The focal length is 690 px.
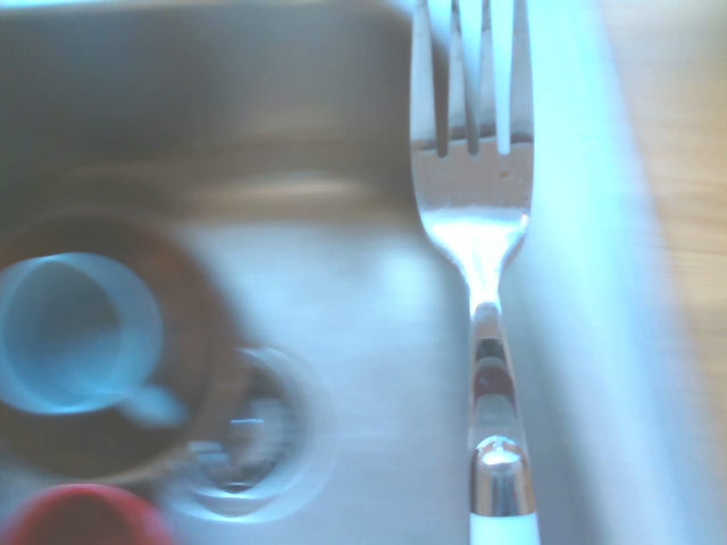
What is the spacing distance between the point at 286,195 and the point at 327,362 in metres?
0.121

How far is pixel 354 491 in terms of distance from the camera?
0.450m

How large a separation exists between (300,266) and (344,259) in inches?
1.23

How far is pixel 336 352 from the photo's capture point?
469 mm

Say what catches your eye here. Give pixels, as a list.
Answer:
- blue-grey mug (76, 332)

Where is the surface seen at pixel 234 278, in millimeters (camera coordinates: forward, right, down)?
(477, -89, 3)

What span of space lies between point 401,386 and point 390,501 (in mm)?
73

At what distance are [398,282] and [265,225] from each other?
0.333ft

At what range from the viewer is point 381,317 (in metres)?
0.471

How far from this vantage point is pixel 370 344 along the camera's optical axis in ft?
1.536

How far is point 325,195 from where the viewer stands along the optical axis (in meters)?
0.484

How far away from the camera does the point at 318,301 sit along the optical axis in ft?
1.557

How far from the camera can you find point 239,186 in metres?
0.486

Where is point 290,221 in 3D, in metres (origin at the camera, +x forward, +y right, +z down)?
(0.482, -0.051, -0.037)

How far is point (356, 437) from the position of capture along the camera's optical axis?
1.500ft
